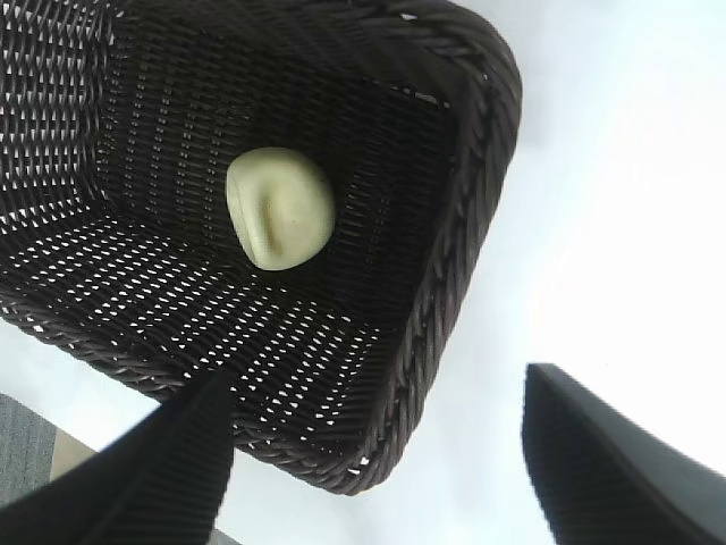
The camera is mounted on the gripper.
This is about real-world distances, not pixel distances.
**How distant is point (641,484) from point (304,508)?**
12.4 in.

**How distant is point (191,63) from point (537,293)?**
9.1 in.

**How distant is point (17,351) from point (557,166)?**
15.4 in.

**How far into the scene is point (17,351), counting from the camera?**
16.8 in.

**Depth estimate for point (191,63), please.**
13.3 in.

**From where the camera stands, is point (537,293) or point (641,484) closer?**
Point (641,484).

**I'm trying to figure out how much farther back point (304,508) is than point (557,166). Any idea?**
2.8 in.

**Please report the distance between the lens and point (643,240).**
10.9 in.

